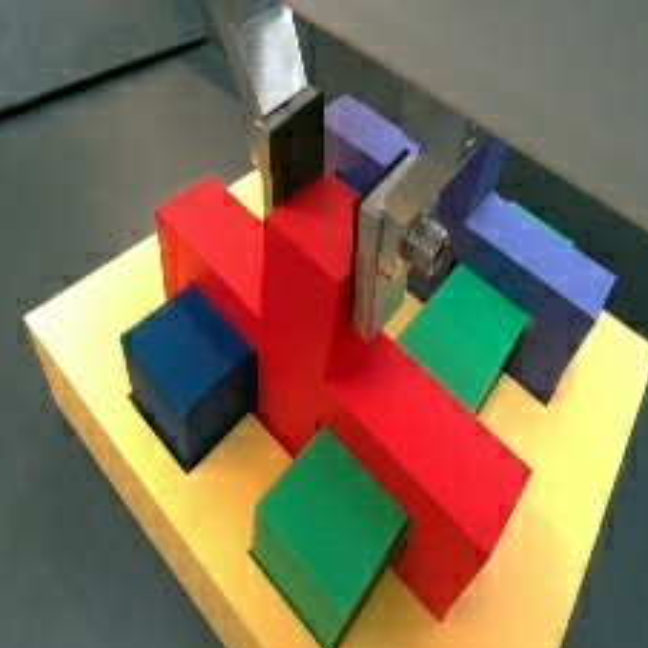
Question: What width must the gripper clear to close on the blue block @ [190, 374]? Answer in cm.
Answer: 4.6 cm.

Question: what depth is the green block @ [328, 531] at
Answer in cm.
Answer: 13.9 cm.

Question: What's the length of the vector from the green block @ [328, 531] to the blue block @ [190, 374]? Answer in cm.
Answer: 6.5 cm.

